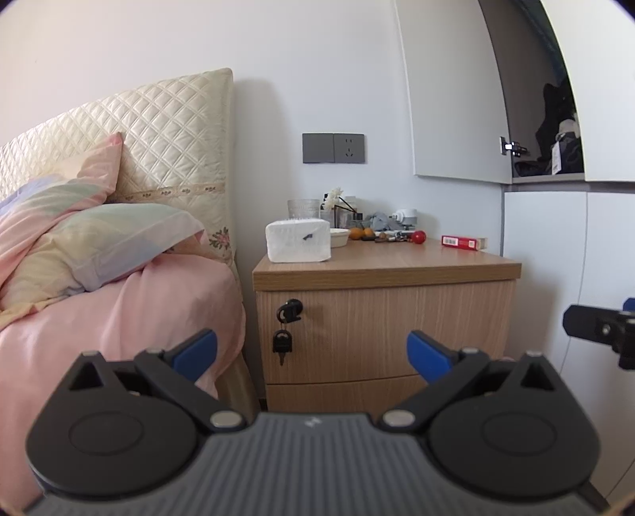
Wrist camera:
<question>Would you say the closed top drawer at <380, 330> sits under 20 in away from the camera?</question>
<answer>Yep.</answer>
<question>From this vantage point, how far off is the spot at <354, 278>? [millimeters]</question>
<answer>~363 mm.</answer>
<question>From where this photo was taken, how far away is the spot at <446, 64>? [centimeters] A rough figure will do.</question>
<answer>~69 cm.</answer>
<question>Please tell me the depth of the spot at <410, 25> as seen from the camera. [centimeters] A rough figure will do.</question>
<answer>~66 cm.</answer>
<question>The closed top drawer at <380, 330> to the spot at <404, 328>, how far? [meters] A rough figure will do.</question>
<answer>~0.03 m.</answer>
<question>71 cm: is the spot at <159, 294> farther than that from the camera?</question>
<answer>Nope.</answer>
